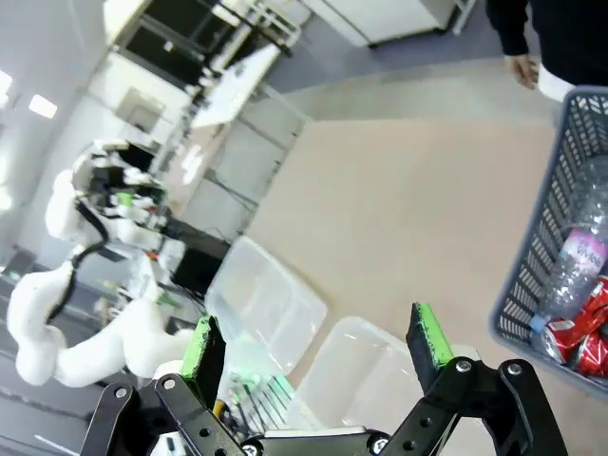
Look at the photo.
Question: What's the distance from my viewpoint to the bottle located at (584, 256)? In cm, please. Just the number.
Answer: 31.4

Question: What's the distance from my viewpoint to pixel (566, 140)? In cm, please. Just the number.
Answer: 30.2

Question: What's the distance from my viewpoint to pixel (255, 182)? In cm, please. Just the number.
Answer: 288.4

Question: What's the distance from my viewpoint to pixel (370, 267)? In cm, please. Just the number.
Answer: 60.6

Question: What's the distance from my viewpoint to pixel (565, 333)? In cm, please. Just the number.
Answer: 29.8

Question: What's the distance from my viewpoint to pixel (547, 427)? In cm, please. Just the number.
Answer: 6.4

